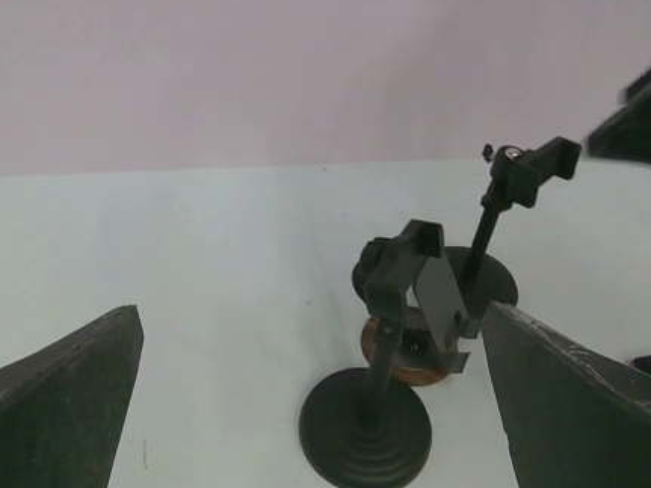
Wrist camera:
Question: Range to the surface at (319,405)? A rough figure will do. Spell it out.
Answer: twenty inches

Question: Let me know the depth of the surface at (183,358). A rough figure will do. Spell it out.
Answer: twenty-one inches

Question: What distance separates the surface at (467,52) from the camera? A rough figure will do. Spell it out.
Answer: twenty-eight inches

